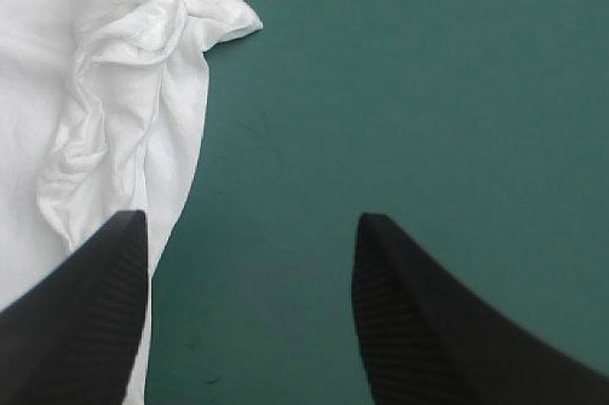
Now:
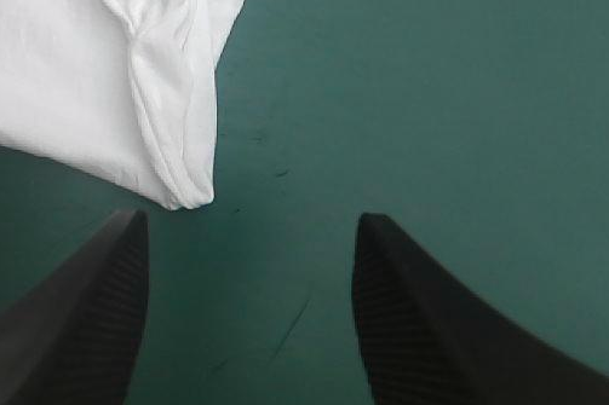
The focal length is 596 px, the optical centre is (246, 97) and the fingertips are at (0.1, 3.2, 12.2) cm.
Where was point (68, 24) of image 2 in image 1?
[8, 232]
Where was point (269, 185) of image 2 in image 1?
[200, 393]
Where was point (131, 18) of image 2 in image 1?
[71, 236]
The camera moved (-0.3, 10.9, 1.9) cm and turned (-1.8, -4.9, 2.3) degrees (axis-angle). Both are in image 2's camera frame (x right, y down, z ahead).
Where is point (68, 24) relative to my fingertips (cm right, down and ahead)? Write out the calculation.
Same point in image 1: (8, 232)
Lens distortion: small
Corrected for the turn = (8, 232) rotated by (1.8, 4.9, -2.3) degrees = (72, 217)
Parallax in y = 217 - 24 = 193 px
Pixels from centre = 217 - 97 = 120 px
Depth = (focal length * move down - pixels from centre * move ahead) / parallax = (596 * 10.9 - 120 * 1.9) / 193 = (6496.4 - 228) / 193 = 6268.4 / 193 = 32.5 cm
Right of the camera = (x - centre x) * depth / focal length = (68 - 246) * 32.5 / 596 = -9.7 cm
Down from the camera = (y - centre y) * depth / focal length = (24 - 97) * 32.5 / 596 = -4.0 cm
From the fingertips = (right, down, depth) - fingertips = (-9.7, -4.0, 32.5) - (0.1, 3.2, 12.2) = (-9.8, -7.2, 20.3) cm
Between the fingers? no
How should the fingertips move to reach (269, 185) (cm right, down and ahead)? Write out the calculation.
Same point in image 1: (200, 393)
Lens distortion: small
Corrected for the turn = (200, 393) rotated by (1.8, 4.9, -2.3) degrees = (263, 370)
Parallax in y = 370 - 185 = 185 px
Pixels from centre = 370 - 97 = 273 px
Depth = (focal length * move down - pixels from centre * move ahead) / parallax = (596 * 10.9 - 273 * 1.9) / 185 = (6496.4 - 518.7) / 185 = 5977.7 / 185 = 32.3 cm
Right of the camera = (x - centre x) * depth / focal length = (269 - 246) * 32.3 / 596 = 1.2 cm
Down from the camera = (y - centre y) * depth / focal length = (185 - 97) * 32.3 / 596 = 4.8 cm
From the fingertips = (right, down, depth) - fingertips = (1.2, 4.8, 32.3) - (0.1, 3.2, 12.2) = (1.1, 1.6, 20.1) cm
Between the fingers? no
